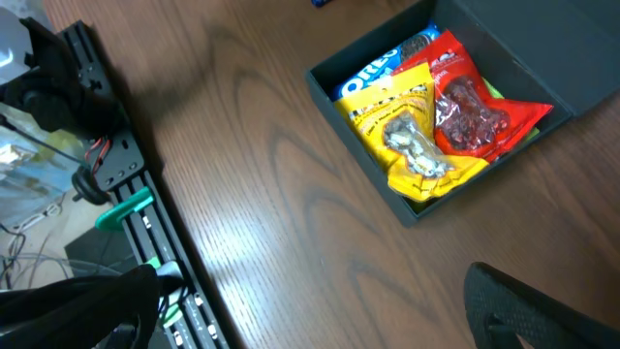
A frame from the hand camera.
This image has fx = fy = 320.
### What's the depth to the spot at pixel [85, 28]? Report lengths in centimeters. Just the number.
51

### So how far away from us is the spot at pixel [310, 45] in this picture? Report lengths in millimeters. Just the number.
449

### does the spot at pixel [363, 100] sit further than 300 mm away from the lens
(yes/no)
Yes

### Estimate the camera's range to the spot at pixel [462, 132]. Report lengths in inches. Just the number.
13

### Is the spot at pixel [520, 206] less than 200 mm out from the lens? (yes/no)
No

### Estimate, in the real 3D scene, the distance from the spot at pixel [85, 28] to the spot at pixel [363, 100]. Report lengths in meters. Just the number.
0.47

